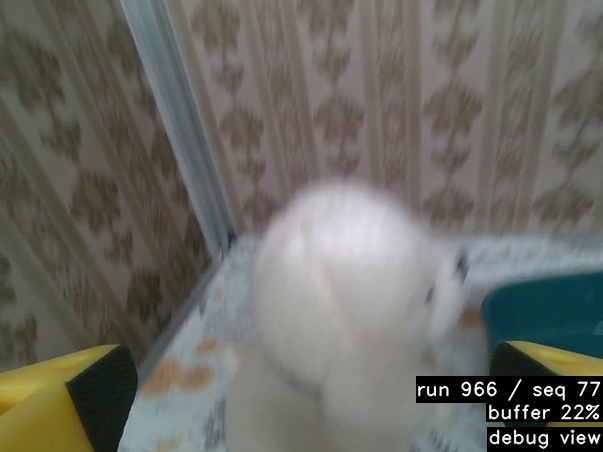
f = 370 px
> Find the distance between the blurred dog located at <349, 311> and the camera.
Around 15.7 cm.
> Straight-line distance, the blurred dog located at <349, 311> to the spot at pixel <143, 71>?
Around 45.1 cm.
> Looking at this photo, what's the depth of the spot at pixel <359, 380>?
Around 15.9 cm.
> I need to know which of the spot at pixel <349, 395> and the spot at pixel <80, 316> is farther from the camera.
The spot at pixel <80, 316>.
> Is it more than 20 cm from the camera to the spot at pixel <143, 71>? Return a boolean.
True
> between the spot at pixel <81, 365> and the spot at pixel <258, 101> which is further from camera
The spot at pixel <258, 101>.
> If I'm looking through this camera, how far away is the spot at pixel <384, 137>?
Around 48.7 cm.
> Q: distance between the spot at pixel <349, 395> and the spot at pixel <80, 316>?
Around 33.4 cm.
